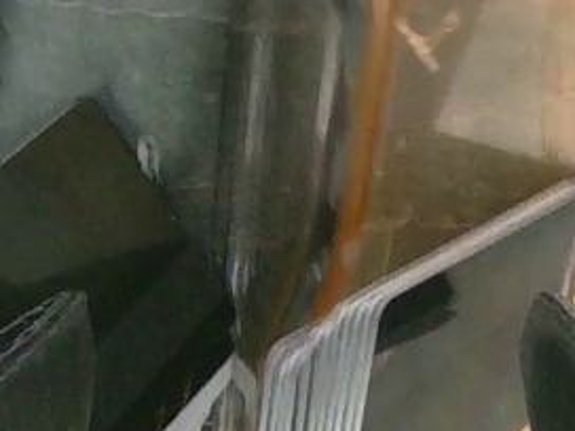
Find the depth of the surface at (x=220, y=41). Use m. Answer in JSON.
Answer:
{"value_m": 0.171}
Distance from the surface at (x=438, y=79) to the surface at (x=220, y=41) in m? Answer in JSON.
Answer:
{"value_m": 0.043}
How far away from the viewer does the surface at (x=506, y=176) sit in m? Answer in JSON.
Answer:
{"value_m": 0.187}
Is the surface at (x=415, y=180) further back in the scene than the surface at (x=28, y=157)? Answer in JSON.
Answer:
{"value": true}
